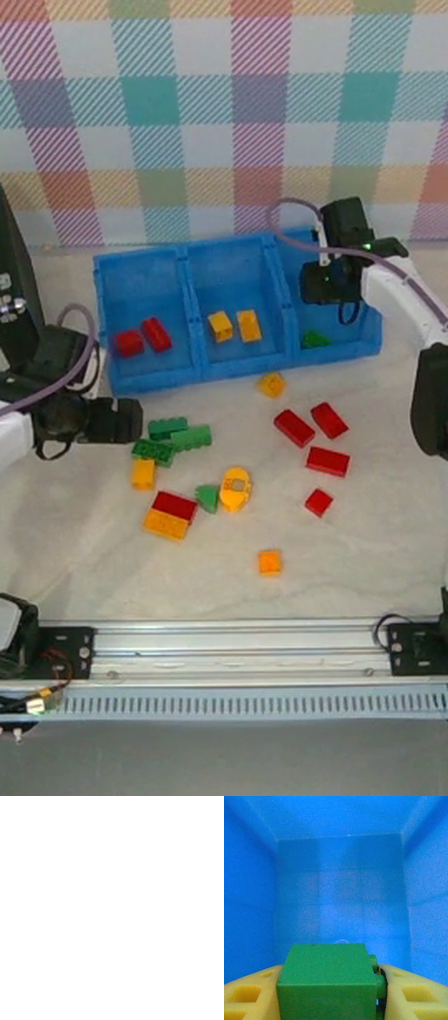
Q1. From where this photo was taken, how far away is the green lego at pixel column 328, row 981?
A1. About 2.8 in.

